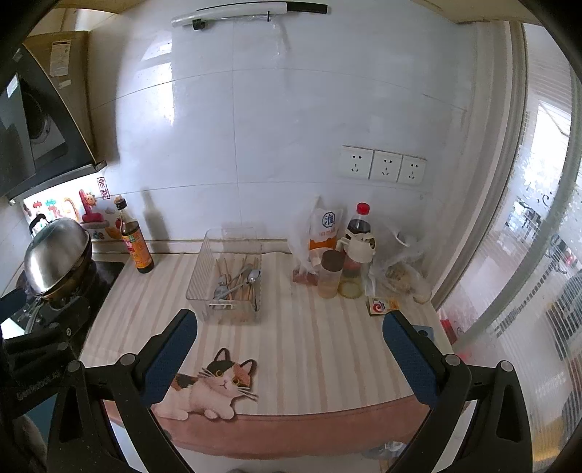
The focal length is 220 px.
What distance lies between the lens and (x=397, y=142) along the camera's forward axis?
498mm

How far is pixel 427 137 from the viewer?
48.2 cm

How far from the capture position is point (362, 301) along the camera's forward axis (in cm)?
56.6

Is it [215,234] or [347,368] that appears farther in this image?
[215,234]

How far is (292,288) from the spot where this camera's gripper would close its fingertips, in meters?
0.473

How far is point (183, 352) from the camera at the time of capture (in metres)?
0.091

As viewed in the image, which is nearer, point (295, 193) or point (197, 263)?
point (197, 263)

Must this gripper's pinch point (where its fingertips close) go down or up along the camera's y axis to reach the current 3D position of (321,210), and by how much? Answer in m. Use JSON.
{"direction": "up", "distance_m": 0.128}

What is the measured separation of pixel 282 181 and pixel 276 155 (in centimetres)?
7.2

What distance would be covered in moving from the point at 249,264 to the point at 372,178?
0.425 meters

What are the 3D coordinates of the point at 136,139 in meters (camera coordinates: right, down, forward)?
(-0.411, -0.288, 0.447)

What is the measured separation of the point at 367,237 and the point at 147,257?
2.039 feet

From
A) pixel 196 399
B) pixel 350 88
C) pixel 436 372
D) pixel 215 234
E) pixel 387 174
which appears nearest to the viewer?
pixel 436 372

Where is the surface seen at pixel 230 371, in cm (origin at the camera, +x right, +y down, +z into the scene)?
(-12.3, 25.8, 40.6)

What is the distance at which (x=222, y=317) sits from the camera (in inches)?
18.38

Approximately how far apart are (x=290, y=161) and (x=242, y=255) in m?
0.319

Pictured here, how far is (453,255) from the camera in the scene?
568 millimetres

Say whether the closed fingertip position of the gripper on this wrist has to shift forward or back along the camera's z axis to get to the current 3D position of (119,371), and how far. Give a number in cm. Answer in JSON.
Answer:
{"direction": "back", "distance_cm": 7.3}

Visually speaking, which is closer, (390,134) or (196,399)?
(196,399)

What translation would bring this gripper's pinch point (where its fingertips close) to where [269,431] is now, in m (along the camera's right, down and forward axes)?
(-0.039, 0.304, 0.181)

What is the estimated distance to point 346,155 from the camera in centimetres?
52.4

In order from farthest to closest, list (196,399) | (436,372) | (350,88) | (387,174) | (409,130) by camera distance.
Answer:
(387,174), (409,130), (350,88), (196,399), (436,372)

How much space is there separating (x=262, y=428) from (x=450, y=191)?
74.5cm

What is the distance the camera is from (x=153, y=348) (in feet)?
0.243

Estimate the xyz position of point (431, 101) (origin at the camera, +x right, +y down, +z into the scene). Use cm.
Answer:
(37.6, -38.8, 41.3)

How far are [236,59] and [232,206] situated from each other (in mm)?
395

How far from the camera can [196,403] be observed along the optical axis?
33.9 centimetres
